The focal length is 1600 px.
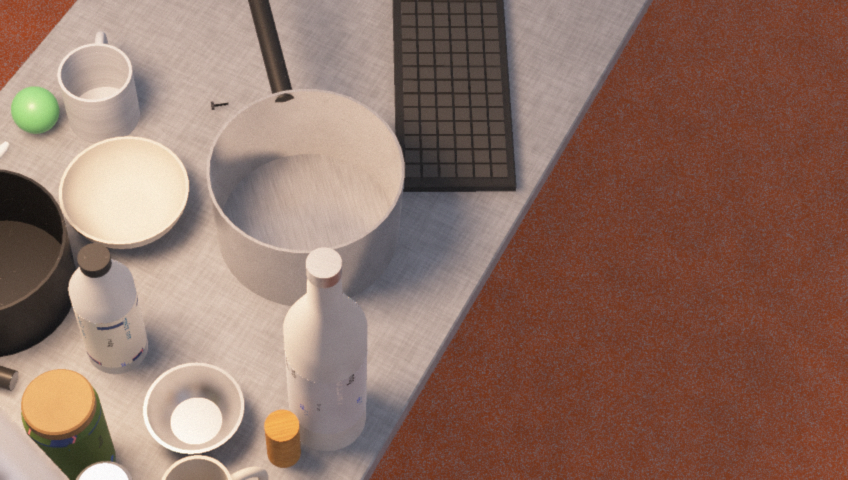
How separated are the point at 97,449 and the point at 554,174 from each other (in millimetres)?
1341

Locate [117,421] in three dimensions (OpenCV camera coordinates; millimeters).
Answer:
(-304, 180, 1592)

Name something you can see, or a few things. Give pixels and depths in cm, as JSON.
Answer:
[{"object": "bowl", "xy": [193, 408], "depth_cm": 159.8}, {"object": "mug", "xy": [99, 81], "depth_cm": 179.1}]

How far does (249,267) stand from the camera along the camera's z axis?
5.343 feet

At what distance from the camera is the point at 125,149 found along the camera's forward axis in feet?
5.654

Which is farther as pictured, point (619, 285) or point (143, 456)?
point (619, 285)

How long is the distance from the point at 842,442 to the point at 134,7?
1279 millimetres

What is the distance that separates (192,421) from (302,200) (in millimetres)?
281

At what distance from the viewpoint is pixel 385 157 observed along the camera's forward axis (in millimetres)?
1693

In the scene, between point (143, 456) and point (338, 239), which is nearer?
point (143, 456)

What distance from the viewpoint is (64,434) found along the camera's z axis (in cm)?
143.8

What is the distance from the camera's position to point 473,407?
2.460 meters

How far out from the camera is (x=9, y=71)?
2758 millimetres

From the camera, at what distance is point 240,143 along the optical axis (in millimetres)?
1692

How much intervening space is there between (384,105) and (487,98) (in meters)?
0.116

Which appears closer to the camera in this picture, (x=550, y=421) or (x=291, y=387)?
(x=291, y=387)

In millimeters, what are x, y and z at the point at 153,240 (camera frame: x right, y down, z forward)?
(-281, 1, 1664)

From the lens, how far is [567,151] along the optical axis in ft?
8.912
